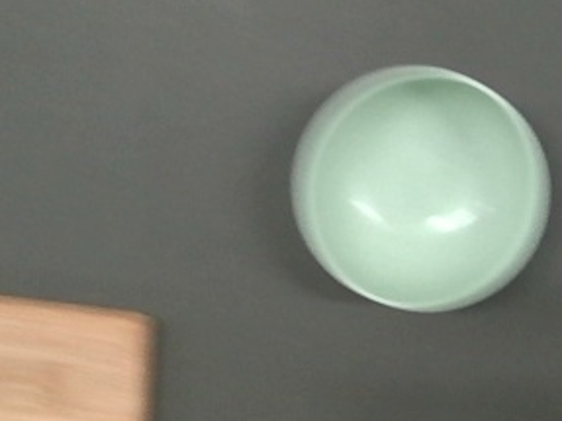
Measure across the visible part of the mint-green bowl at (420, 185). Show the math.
Actual size ≈ 13.6 cm
Opposite edges: (366, 298), (474, 81)
Size in pixels = √((474 - 366)² + (298 - 81)²) = 242 px
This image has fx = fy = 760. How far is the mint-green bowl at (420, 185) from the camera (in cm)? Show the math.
Distance from the camera = focal length × actual size / size in pixels = 760 × 13.6 / 242 = 42.7 cm
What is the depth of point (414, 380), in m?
0.503
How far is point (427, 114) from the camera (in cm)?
45.5
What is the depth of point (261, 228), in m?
0.486
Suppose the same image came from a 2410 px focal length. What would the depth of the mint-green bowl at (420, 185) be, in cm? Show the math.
Distance from the camera = focal length × actual size / size in pixels = 2410 × 13.6 / 242 = 135.4 cm
